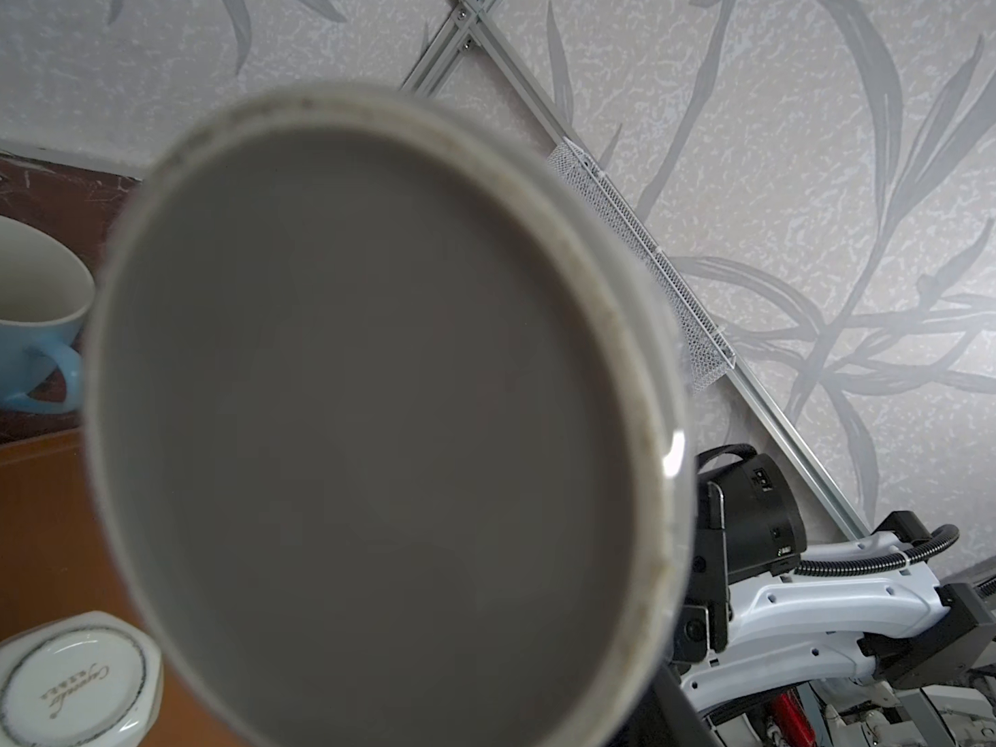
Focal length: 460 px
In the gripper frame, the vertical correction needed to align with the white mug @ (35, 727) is 0.104 m down.
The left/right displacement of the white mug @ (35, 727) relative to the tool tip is 0.203 m left.
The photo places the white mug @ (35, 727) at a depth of 0.186 m.
